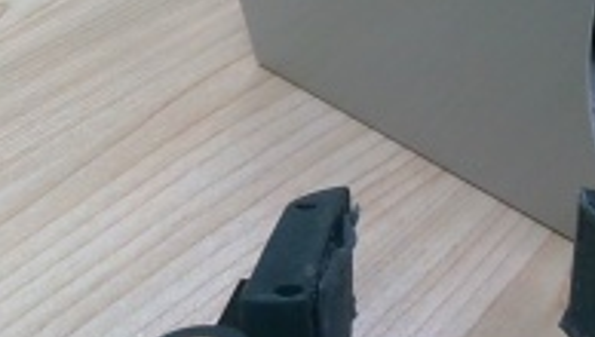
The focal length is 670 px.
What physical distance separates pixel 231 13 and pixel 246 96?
4.5cm

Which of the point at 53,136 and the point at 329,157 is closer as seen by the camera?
the point at 329,157

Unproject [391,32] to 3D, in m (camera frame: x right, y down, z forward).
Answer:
(0.022, -0.032, 0.156)

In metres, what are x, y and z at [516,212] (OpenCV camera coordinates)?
(0.053, 0.011, 0.154)

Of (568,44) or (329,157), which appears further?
(329,157)

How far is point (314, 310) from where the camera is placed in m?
0.075

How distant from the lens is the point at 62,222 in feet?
0.587

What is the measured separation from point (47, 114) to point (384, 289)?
0.396 ft

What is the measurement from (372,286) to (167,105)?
0.299ft

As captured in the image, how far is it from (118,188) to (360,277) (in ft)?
0.237

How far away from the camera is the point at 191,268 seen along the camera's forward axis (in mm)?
161

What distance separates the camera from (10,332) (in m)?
0.157

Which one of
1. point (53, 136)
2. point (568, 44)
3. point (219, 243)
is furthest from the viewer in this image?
point (53, 136)

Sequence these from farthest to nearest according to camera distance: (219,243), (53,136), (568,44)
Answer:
(53,136)
(219,243)
(568,44)

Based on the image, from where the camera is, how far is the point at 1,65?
23.3 cm

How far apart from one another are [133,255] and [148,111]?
0.175ft

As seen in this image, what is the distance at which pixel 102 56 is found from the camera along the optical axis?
0.749 ft

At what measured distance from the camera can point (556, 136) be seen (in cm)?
13.0

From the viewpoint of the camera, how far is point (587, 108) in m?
0.124

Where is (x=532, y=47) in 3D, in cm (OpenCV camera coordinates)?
(4.6, -2.4, 12.6)

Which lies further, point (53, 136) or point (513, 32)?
point (53, 136)

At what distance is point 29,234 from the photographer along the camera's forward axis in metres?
0.178

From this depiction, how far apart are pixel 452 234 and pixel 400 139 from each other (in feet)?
0.112
